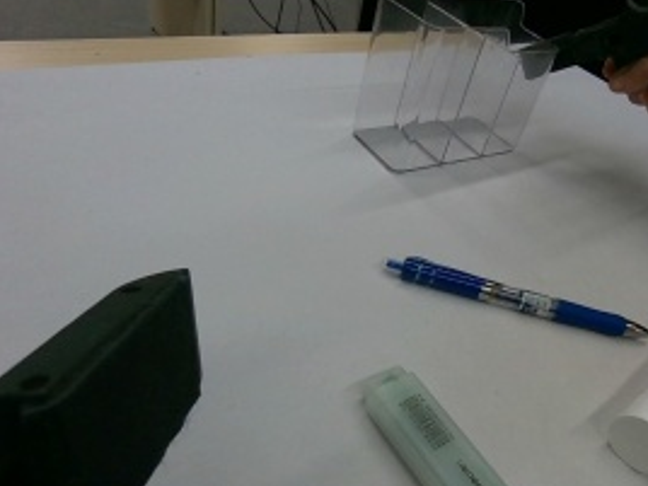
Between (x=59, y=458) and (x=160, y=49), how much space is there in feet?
1.63

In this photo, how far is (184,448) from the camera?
0.20m

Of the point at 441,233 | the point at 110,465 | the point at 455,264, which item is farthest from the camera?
the point at 441,233

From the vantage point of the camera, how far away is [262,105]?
406 mm

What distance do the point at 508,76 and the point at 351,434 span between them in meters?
0.27

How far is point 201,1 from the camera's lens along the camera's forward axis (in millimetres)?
1682

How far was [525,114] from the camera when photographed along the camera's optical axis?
38.9 cm

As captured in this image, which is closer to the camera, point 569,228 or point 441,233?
point 441,233

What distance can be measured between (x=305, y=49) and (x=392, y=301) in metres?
0.38

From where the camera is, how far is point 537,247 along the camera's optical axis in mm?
320

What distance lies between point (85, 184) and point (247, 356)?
0.14 m

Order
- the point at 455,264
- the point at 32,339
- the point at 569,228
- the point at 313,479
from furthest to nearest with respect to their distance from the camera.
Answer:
the point at 569,228 → the point at 455,264 → the point at 32,339 → the point at 313,479

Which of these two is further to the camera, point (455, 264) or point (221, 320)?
point (455, 264)

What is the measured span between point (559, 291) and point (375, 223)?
0.12 metres

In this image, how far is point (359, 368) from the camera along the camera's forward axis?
23.2 cm

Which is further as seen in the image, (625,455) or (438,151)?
(438,151)

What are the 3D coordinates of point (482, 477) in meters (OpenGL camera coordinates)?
(0.057, -0.085, -0.182)

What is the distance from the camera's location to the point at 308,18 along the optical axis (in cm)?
190.8

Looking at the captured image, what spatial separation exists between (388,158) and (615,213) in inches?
6.86

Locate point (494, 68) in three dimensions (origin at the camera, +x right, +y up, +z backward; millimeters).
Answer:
(115, 118, -344)

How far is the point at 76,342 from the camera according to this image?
68 millimetres

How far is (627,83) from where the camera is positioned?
336 mm

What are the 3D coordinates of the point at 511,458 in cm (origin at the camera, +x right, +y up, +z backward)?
(7.7, -8.9, -20.6)
